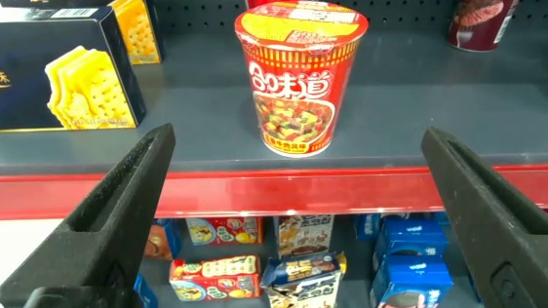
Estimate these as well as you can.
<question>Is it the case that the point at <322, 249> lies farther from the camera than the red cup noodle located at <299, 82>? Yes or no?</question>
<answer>Yes</answer>
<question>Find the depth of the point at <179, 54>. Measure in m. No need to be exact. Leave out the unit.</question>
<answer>0.40</answer>
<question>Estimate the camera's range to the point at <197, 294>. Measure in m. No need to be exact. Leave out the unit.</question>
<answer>0.52</answer>
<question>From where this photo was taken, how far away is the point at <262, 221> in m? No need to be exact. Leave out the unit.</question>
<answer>0.59</answer>
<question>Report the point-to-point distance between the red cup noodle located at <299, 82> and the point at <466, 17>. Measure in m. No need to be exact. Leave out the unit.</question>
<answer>0.31</answer>
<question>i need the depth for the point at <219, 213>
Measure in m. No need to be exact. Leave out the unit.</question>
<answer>0.26</answer>
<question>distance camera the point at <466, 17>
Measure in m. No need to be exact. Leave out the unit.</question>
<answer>0.38</answer>
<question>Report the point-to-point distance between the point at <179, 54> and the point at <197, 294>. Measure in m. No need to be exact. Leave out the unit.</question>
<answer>0.37</answer>
